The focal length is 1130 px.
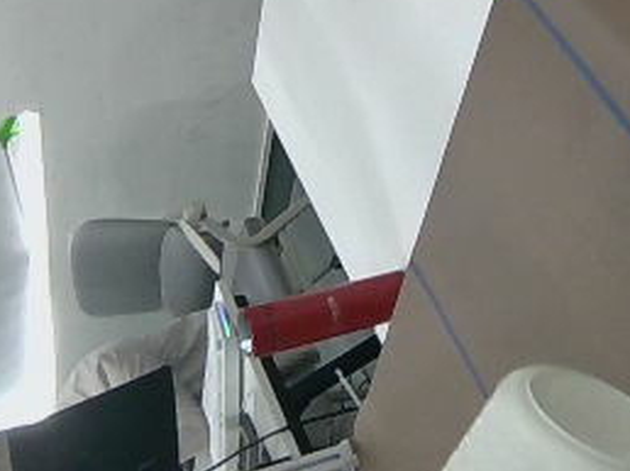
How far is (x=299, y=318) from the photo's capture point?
4.753 feet

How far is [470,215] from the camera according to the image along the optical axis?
1.085m

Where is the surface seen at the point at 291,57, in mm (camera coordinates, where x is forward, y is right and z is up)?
(1744, -37, 276)

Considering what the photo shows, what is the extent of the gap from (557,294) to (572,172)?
12.1 centimetres

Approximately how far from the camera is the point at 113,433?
225.0 cm

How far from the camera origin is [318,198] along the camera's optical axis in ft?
5.756

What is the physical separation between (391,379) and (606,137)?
583 millimetres

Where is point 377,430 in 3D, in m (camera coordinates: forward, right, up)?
(1.439, 0.079, -0.240)

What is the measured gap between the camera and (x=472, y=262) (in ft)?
3.613

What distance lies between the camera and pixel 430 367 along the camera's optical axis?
124.7 cm

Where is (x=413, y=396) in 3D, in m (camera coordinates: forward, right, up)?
(1.309, 0.113, -0.181)

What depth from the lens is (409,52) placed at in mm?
1364

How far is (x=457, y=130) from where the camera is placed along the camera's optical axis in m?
1.068

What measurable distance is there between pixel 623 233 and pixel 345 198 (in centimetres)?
81.7

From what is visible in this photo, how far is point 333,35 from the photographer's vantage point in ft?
5.158
